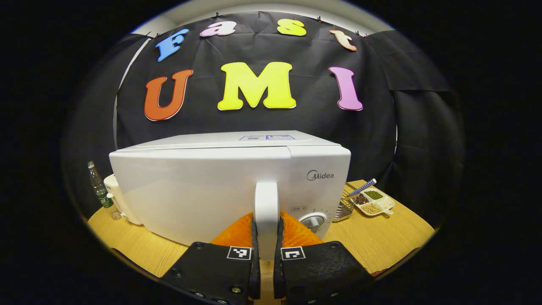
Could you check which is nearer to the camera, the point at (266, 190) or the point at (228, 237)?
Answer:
the point at (228, 237)
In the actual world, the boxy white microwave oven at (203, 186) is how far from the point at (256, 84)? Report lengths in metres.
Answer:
0.562 meters
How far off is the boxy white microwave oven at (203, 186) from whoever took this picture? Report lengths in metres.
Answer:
0.125 meters
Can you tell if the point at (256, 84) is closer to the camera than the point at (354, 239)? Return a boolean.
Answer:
false
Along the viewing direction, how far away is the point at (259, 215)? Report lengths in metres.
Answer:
0.104 meters
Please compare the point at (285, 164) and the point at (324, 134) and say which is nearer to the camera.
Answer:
the point at (285, 164)
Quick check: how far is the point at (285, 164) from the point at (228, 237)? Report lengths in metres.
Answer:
0.089 meters
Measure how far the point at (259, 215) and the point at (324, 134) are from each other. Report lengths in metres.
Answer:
0.567 meters
